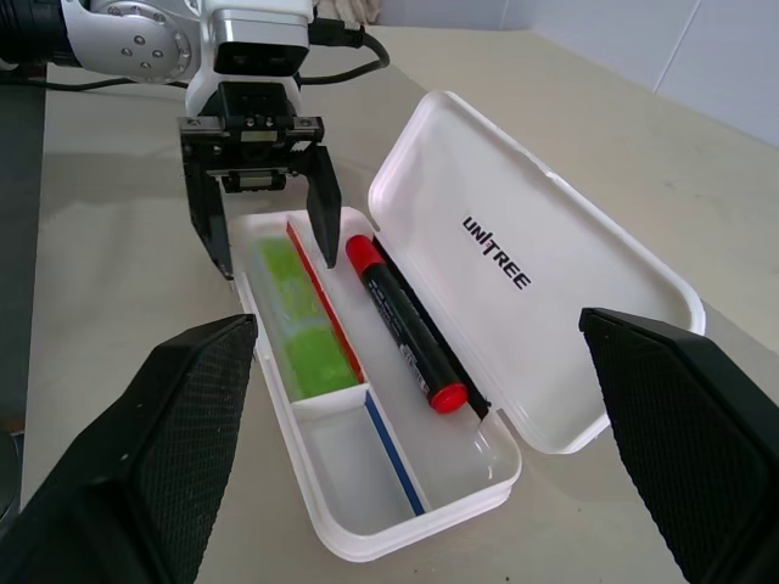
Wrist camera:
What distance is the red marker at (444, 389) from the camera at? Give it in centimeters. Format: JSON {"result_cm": 21.9}
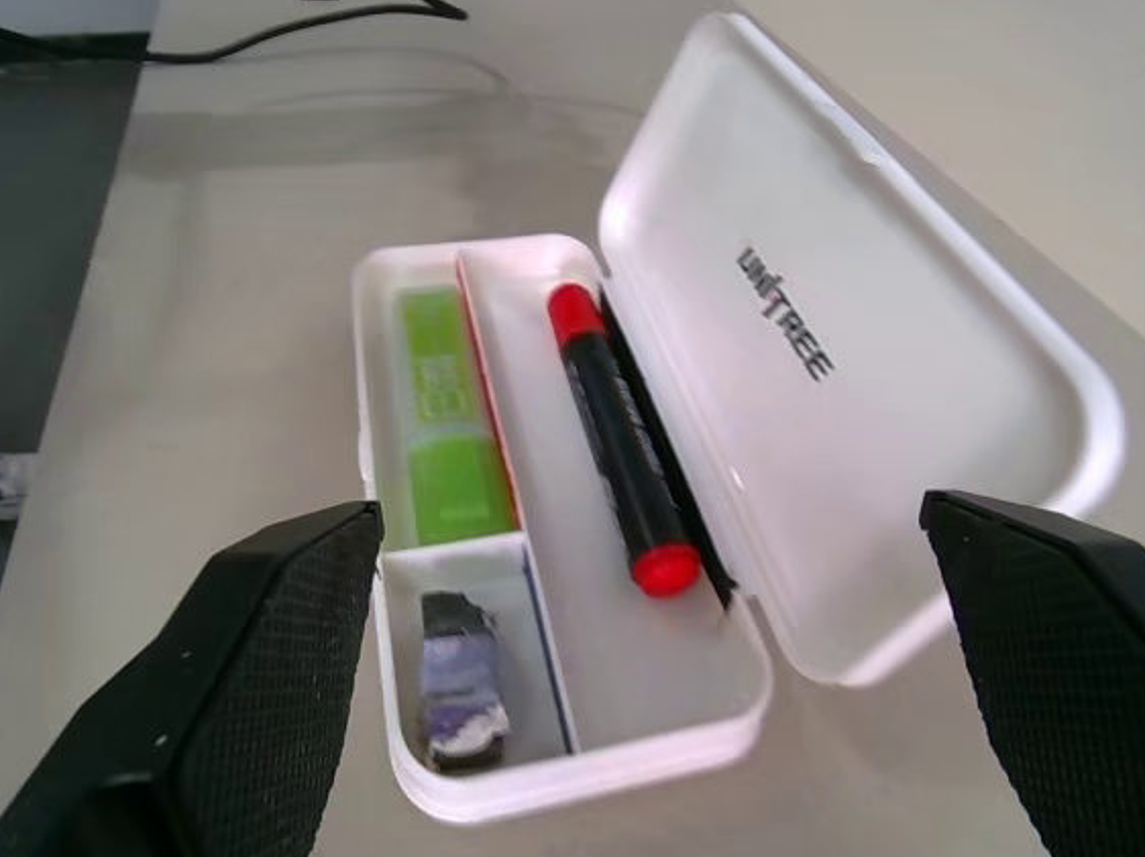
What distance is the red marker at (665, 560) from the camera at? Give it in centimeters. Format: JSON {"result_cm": 20.2}
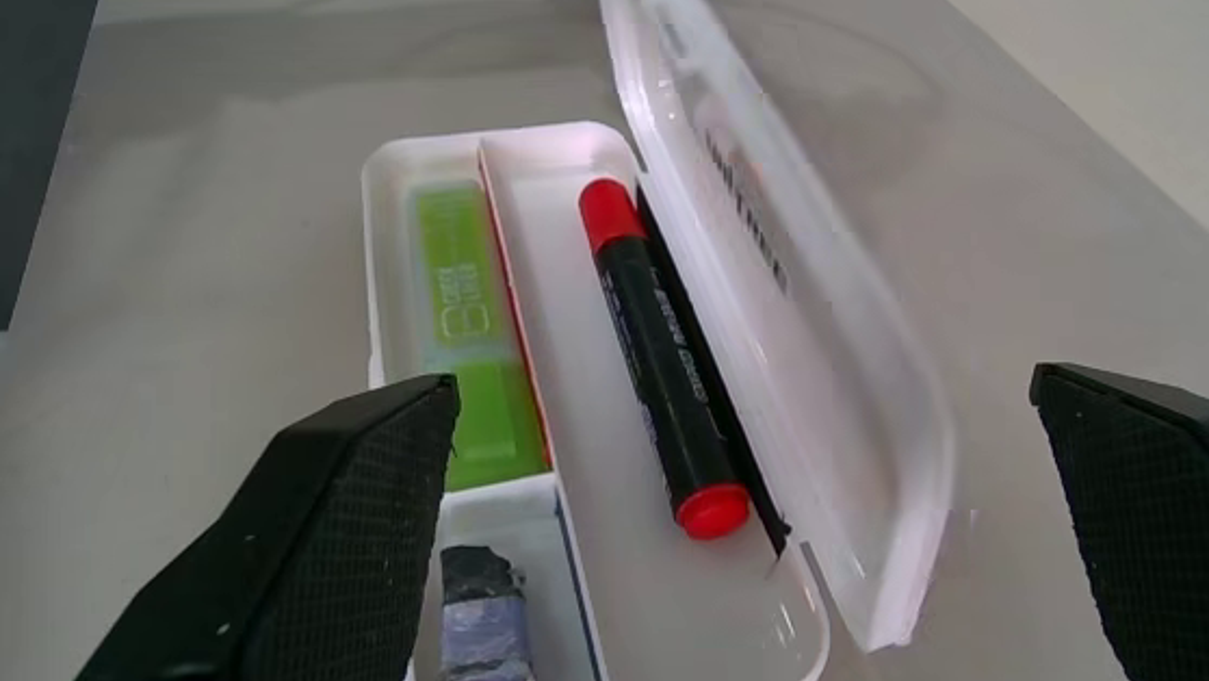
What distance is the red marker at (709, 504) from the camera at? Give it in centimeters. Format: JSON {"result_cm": 19.3}
